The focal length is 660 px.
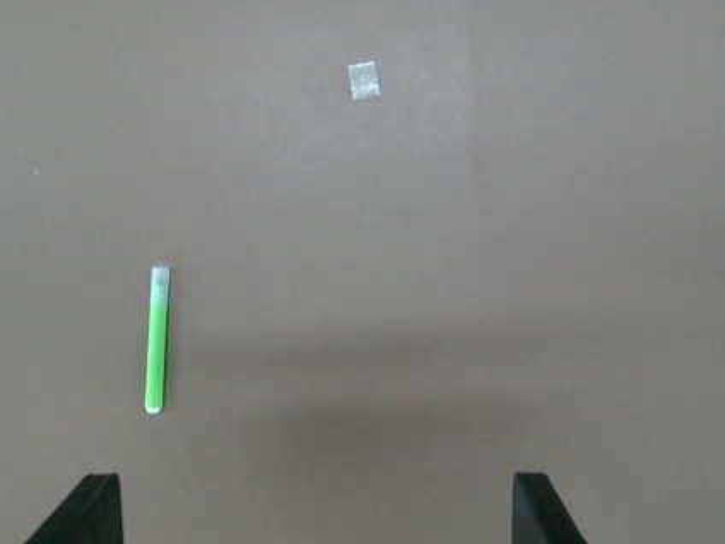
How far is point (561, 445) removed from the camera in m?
0.596

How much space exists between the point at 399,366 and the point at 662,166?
0.285m

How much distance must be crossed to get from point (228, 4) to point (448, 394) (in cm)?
39.2

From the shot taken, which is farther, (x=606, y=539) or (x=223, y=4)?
(x=606, y=539)

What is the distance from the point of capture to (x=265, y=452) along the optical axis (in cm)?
61.0

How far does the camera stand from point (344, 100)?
567mm

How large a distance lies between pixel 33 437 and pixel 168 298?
186mm

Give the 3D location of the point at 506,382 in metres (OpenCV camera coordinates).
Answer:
(0.128, 0.097, 0.591)

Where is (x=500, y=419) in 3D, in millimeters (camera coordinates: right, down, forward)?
(122, 131, 596)

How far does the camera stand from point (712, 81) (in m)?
0.549

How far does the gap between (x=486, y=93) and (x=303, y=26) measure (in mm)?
168

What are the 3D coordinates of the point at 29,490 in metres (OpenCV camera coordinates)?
(-0.311, 0.204, 0.626)

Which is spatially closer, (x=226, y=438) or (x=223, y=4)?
(x=223, y=4)

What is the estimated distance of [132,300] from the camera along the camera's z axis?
0.598 m

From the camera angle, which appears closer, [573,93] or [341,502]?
[573,93]

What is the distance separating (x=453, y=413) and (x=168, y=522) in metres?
0.283

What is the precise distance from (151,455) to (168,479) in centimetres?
2.7

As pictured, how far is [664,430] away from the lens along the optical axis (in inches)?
23.22

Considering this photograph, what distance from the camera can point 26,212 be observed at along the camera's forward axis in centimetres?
59.3

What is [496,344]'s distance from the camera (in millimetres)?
588

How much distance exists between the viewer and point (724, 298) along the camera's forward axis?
57.3cm
